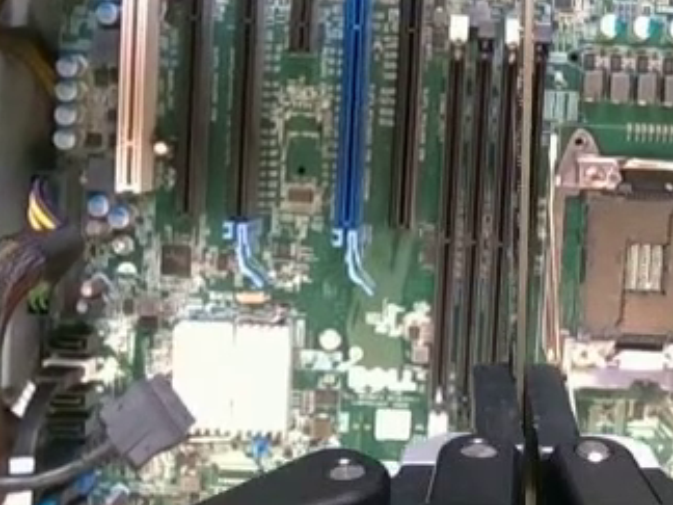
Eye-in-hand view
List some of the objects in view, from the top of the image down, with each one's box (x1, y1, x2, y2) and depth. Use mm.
black RAM slot: [455, 37, 494, 401], 311 mm
black RAM slot: [430, 46, 465, 395], 314 mm
black RAM slot: [482, 48, 519, 364], 313 mm

